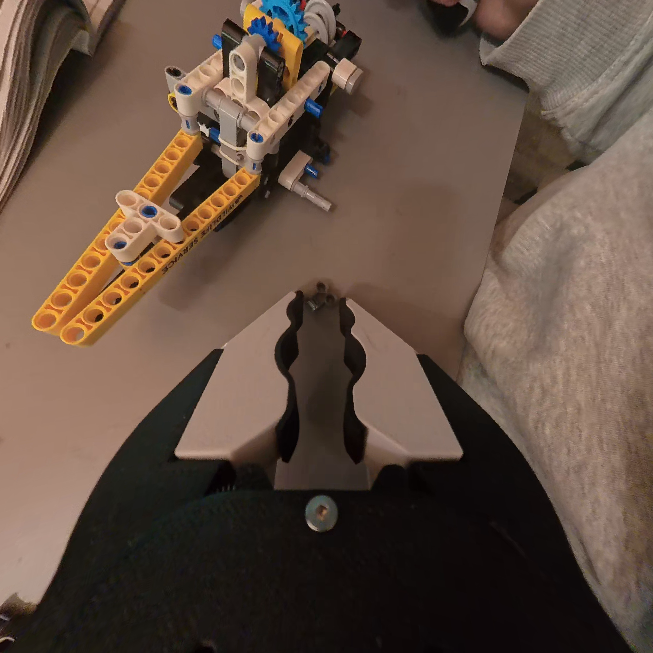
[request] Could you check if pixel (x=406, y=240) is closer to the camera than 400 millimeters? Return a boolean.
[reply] true
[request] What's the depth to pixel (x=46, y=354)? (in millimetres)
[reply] 123 millimeters
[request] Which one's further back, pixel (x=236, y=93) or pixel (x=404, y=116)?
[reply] pixel (x=404, y=116)
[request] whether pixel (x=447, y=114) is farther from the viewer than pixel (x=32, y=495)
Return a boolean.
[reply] true
